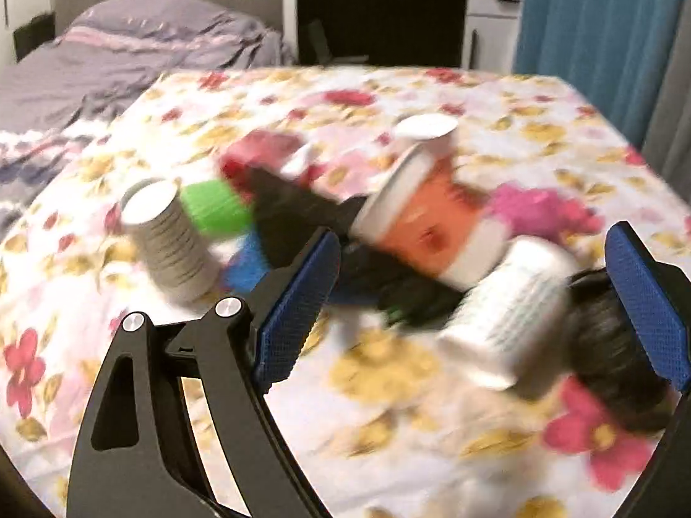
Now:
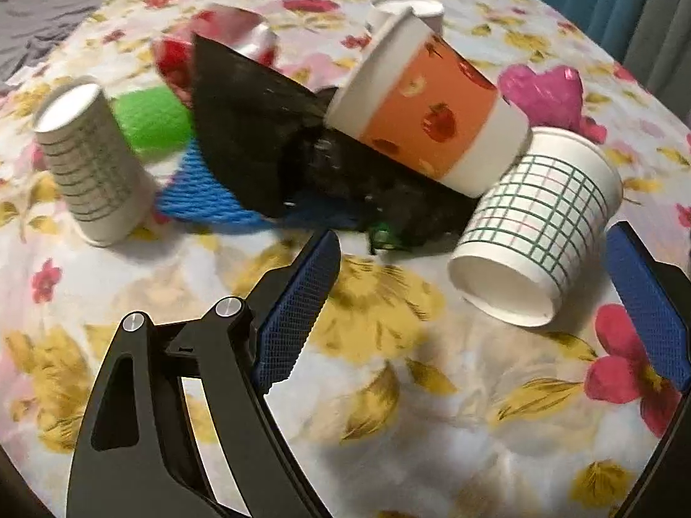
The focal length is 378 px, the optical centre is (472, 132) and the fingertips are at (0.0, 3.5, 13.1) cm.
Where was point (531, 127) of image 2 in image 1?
[509, 240]
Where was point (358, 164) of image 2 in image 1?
[377, 263]
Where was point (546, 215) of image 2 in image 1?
[514, 307]
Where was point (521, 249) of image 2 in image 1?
[493, 332]
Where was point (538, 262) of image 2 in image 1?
[505, 342]
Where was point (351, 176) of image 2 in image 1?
[372, 271]
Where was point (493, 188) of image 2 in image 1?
[477, 285]
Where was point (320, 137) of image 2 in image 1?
[348, 242]
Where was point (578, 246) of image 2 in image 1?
[540, 331]
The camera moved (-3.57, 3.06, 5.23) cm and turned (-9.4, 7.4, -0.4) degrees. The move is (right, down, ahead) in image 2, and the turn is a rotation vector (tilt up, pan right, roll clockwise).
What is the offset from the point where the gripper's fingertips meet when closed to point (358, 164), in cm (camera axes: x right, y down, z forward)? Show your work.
Match in image 1: (377, 263)
Lens distortion: too large to triangulate
Depth by eye ~ 17.7 cm
Right of the camera ~ -5.5 cm
Down from the camera ~ 1.6 cm
From the fingertips = (right, down, depth) - fingertips = (-5.5, 1.6, 17.7) - (0.0, 3.5, 13.1) = (-5.5, -1.9, 4.6) cm
If I closed now, would that point be between the fingertips? no
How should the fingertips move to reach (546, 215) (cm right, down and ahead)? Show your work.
Match in image 1: (514, 307)
Lens distortion: noticeable, but triangulation still works here
With the camera's turn undone = (514, 307) rotated by (9.4, -7.4, 0.4) degrees = (463, 236)
Shift in x = 463 - 546 = -83 px
Pixels from centre = 463 - 472 = -9 px
Depth = (focal length * move right - pixels from centre * move ahead) / shift = (378 * (-3.57) - (-9) * 5.23) / (-83) = (-1349.46 - (-47.07)) / (-83) = -1302.39 / (-83) = 15.7 cm
Right of the camera ~ 3.2 cm
Down from the camera ~ 3.6 cm
From the fingertips = (right, down, depth) - fingertips = (3.2, 3.6, 15.7) - (0.0, 3.5, 13.1) = (3.2, 0.1, 2.6) cm
If I closed now, would that point be between the fingertips? no
